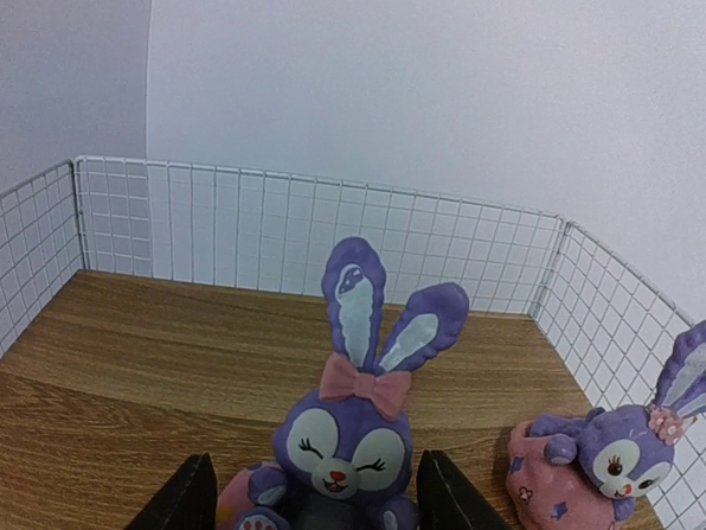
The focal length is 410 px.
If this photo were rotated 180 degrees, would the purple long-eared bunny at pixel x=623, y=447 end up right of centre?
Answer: no
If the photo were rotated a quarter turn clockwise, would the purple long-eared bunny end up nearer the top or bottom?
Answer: bottom
